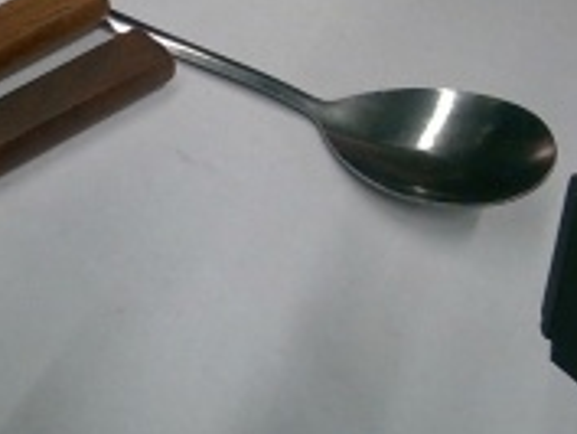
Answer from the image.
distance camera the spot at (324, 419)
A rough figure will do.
About 141 mm from the camera.
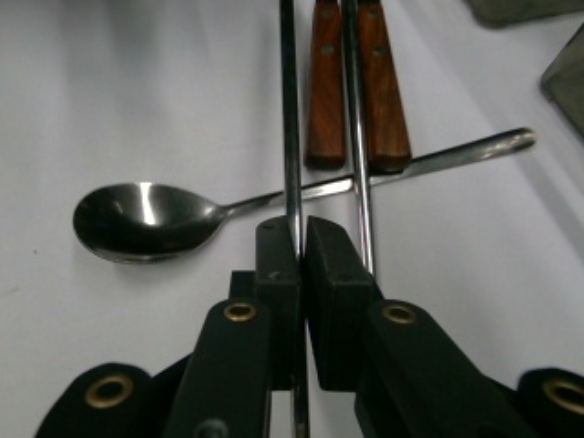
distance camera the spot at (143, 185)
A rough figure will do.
About 146 mm from the camera.
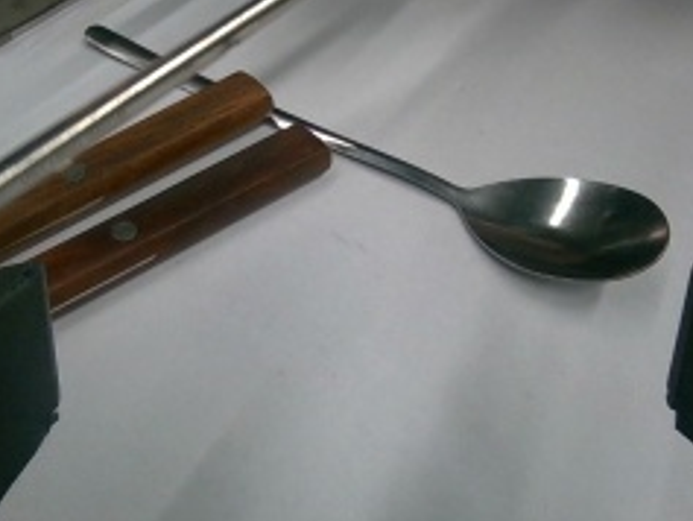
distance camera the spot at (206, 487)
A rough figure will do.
About 126 mm from the camera.
